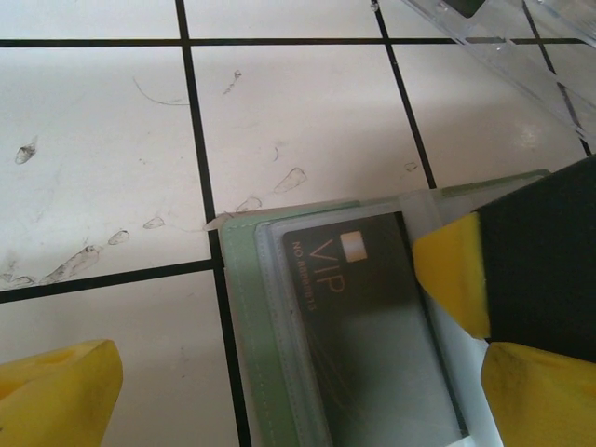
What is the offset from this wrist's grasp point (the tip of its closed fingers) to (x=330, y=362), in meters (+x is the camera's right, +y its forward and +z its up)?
(0.011, 0.035, -0.014)

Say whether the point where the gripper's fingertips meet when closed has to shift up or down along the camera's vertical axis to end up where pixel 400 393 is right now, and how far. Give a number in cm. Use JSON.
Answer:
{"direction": "down", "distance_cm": 2.7}

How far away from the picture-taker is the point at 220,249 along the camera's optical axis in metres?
0.139

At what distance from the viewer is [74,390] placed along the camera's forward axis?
3.00 inches

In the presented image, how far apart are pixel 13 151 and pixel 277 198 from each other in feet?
0.322

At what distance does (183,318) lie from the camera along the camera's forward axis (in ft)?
0.424

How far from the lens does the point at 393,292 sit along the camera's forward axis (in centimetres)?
14.1

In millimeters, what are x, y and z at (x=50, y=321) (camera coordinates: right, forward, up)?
(-81, 120, -32)

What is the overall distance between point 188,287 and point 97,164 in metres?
0.058

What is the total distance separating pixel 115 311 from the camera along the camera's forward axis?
125mm

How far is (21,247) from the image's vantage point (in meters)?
0.125

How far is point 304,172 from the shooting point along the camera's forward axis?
0.156 metres

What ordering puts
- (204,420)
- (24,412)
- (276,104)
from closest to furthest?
1. (24,412)
2. (204,420)
3. (276,104)

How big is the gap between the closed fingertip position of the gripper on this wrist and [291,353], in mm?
40

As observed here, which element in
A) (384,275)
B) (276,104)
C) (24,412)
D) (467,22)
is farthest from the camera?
(467,22)

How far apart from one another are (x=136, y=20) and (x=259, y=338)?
0.144m

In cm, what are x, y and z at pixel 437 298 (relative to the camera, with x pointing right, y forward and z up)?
(4.4, 11.5, -2.3)

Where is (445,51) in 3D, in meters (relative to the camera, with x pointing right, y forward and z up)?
(0.079, 0.194, 0.092)

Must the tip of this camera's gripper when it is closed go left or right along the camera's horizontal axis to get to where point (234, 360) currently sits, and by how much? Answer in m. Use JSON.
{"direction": "left", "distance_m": 0.023}

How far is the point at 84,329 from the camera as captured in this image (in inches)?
4.79

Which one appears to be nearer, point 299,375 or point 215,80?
point 299,375

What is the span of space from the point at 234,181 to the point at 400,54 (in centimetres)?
11.2

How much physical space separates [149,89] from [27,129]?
0.047 metres

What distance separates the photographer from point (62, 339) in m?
0.119

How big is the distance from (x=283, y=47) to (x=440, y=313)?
0.449 ft

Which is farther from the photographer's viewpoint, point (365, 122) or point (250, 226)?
point (365, 122)

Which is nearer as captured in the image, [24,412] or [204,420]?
[24,412]
